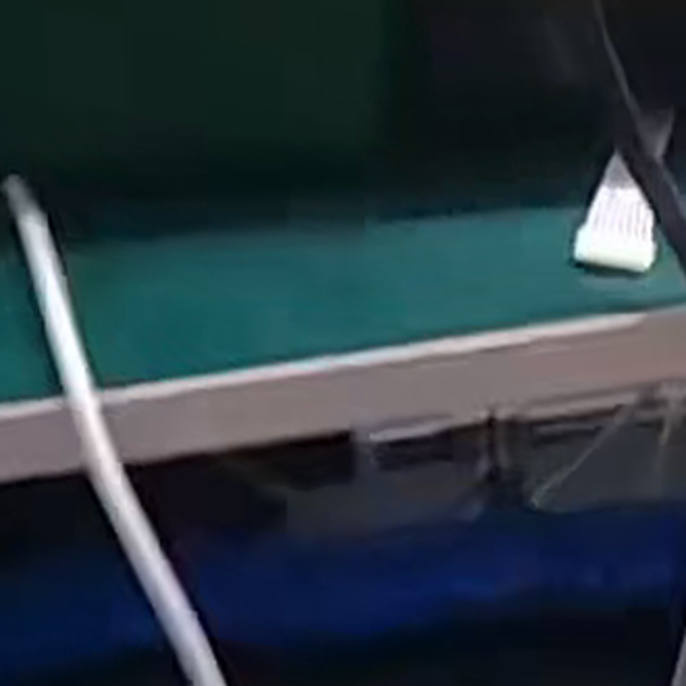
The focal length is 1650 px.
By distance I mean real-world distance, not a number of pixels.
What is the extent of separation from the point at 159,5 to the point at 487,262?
0.075 m

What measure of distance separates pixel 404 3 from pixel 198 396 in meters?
0.080

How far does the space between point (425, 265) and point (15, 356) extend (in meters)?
0.072

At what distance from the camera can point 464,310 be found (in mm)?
278

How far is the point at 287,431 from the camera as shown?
28.0 centimetres

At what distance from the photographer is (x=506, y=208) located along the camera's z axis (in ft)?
0.982

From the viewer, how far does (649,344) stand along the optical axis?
0.277 metres

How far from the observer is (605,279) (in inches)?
11.07

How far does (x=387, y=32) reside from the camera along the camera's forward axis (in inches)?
11.63

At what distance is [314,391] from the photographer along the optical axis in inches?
10.84

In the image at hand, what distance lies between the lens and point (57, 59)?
301 mm

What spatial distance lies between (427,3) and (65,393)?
0.306 ft

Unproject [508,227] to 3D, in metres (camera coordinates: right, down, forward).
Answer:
(0.029, -0.021, 0.293)

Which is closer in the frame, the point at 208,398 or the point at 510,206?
the point at 208,398

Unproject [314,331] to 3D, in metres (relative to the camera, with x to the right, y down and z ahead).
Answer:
(-0.005, -0.002, 0.281)

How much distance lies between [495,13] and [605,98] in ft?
0.085

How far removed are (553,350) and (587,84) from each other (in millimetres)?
52

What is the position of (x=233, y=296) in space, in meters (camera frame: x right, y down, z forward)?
(-0.019, -0.008, 0.289)

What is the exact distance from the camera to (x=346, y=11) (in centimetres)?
29.3
